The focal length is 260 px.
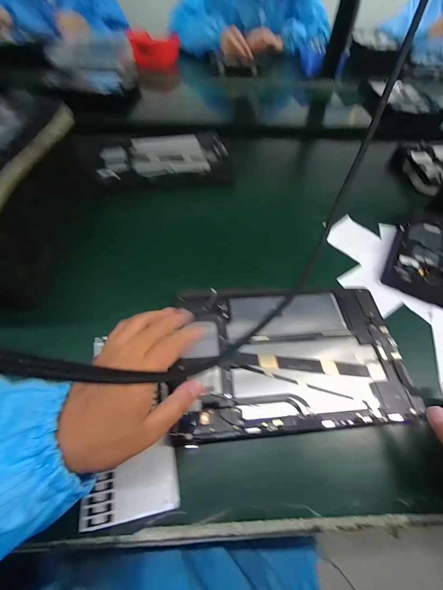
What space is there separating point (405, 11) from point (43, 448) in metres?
1.58

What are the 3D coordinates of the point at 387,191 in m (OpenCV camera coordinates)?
(0.405, -0.253, 0.630)

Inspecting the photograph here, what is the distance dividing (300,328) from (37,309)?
0.34m

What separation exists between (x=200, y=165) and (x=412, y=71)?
0.92m

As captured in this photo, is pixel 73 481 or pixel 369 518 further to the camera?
pixel 369 518

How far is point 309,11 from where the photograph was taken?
0.90 meters

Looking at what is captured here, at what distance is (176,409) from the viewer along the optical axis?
18.5 centimetres

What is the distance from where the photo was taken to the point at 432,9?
1.02m

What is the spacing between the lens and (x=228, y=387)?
0.25 metres

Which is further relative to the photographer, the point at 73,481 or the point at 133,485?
the point at 133,485

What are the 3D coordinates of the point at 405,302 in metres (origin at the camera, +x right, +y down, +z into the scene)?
(0.237, 0.009, 0.332)

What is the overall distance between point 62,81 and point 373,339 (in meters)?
0.90

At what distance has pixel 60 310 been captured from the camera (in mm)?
371

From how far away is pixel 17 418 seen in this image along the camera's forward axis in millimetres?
163

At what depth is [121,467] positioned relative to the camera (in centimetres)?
22.0

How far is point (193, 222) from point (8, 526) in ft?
1.43

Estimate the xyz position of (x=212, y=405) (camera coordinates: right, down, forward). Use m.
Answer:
(-0.009, 0.104, 0.243)

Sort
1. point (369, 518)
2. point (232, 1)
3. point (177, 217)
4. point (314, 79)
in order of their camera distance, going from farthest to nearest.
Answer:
point (232, 1)
point (314, 79)
point (177, 217)
point (369, 518)

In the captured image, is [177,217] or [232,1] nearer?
[177,217]

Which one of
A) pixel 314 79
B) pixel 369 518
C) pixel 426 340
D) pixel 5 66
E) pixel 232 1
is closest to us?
pixel 369 518

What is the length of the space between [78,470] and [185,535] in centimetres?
10.4

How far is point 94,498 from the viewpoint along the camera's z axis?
0.683 ft

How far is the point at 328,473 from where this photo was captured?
10.18 inches
